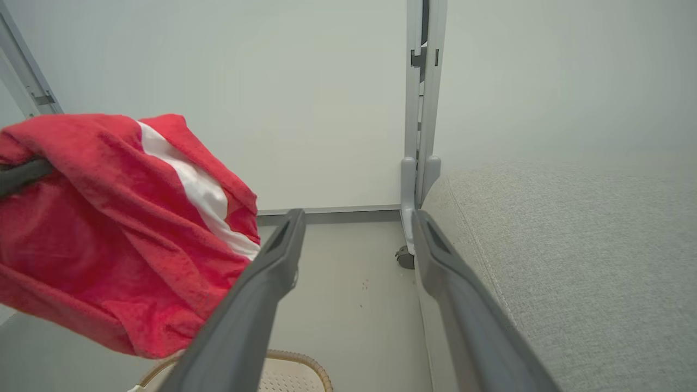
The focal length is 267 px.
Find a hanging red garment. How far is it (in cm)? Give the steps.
Position in the image: (120, 228)
Edges: (130, 118), (130, 354)
Size in pixels = 354 − 118 = 236 px
Physical size ≈ 16.7 cm
Distance from the camera = focal length × physical size / size in pixels = 267 × 16.7 / 236 = 18.9 cm
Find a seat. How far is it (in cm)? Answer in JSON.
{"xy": [572, 262], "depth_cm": 24.7}
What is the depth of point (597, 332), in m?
0.195
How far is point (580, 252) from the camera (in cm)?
25.3
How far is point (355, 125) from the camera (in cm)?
70.8
